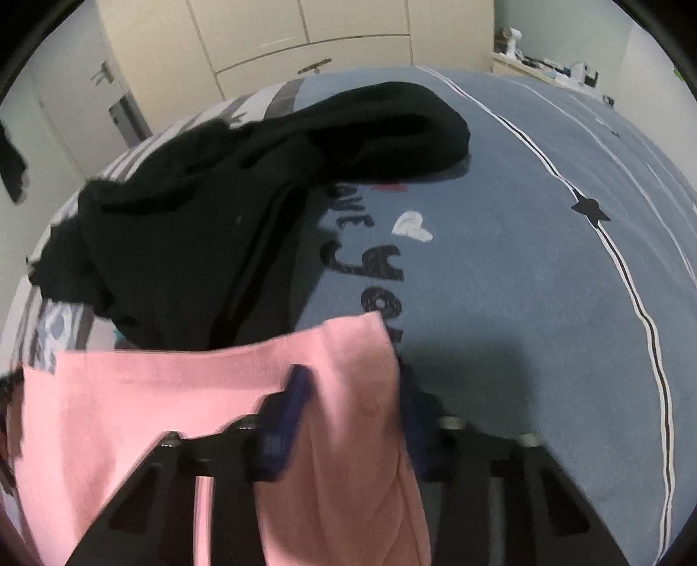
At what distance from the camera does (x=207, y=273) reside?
0.112 m

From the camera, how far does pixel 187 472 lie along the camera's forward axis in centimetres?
5.6

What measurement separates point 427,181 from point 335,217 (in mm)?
69

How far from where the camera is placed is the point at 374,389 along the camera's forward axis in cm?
10.2

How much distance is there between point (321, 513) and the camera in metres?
0.079

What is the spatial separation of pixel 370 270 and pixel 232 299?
0.226ft

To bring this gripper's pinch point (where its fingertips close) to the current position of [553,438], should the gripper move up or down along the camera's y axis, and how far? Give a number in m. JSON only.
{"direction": "down", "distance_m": 0.024}

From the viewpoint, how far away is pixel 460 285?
12.3 cm

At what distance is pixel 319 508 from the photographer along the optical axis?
81 millimetres

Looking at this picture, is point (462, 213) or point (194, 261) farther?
point (462, 213)

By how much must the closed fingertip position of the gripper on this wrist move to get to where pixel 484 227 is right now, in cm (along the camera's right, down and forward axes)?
(8.1, -7.9, 0.9)

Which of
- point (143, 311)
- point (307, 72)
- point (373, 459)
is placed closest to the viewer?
point (373, 459)

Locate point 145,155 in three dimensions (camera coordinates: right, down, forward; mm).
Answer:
(-359, -262, 331)

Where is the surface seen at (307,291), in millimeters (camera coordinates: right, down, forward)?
(-19, -5, 135)

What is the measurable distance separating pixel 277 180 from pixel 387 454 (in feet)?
0.440

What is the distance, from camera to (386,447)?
0.091m

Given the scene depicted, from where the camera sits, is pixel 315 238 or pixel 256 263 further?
pixel 315 238

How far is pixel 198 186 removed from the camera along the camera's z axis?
12.4cm

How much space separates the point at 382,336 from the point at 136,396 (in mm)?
143

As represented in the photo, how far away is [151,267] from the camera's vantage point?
0.109 meters

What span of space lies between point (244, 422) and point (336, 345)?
50 millimetres

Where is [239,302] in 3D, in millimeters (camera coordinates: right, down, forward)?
(-48, 1, 117)

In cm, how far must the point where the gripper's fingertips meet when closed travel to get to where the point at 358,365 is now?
2.5

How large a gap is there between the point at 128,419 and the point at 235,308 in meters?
0.103

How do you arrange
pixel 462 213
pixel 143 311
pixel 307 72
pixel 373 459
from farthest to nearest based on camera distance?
pixel 307 72
pixel 462 213
pixel 143 311
pixel 373 459

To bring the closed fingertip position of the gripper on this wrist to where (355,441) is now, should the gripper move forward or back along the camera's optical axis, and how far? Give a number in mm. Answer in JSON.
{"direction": "back", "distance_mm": 37}

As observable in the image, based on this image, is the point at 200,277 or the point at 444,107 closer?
the point at 200,277
